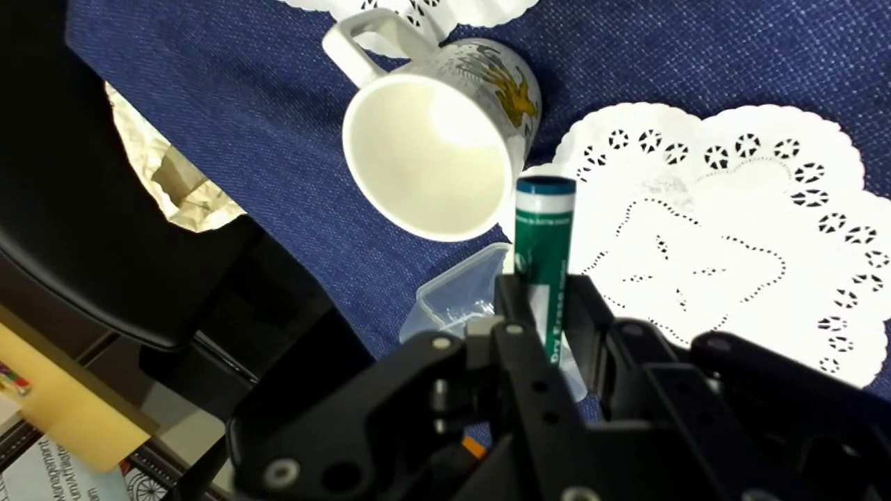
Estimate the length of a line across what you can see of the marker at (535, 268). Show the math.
Physical size ≈ 1.6 cm
Opposite edges: (515, 267), (567, 271)
Size in pixels = √((567 − 515)² + (271 − 267)²) = 52 px
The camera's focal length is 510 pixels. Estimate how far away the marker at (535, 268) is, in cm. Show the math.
Depth = focal length × physical size / size in pixels = 510 × 1.6 / 52 = 15.7 cm
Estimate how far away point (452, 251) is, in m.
0.415
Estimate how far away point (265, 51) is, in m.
0.368
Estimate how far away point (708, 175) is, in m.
0.289
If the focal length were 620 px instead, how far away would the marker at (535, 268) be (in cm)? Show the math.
Depth = focal length × physical size / size in pixels = 620 × 1.6 / 52 = 19.1 cm
